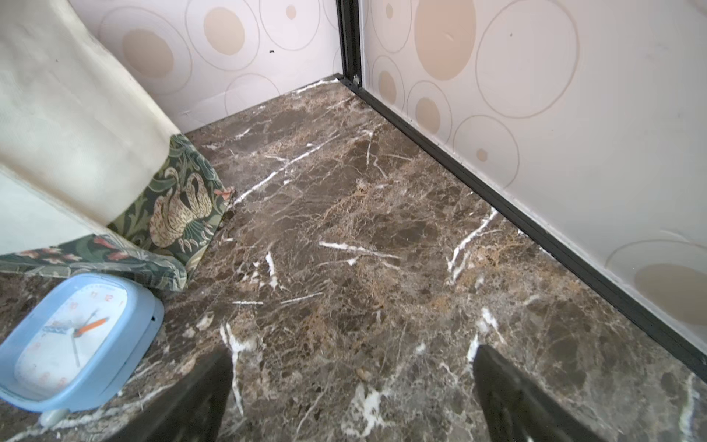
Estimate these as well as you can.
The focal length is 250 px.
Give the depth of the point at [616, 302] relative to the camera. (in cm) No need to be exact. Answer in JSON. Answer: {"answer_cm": 21}
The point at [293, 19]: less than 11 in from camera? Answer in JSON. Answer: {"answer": false}
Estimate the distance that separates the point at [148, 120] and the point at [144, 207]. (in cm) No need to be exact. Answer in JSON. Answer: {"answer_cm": 7}
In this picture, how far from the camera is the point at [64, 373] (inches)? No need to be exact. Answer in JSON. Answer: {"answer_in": 7}
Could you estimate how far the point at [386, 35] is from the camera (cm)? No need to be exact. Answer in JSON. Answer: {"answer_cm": 41}
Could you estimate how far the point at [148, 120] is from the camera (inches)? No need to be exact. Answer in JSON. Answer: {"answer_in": 8}
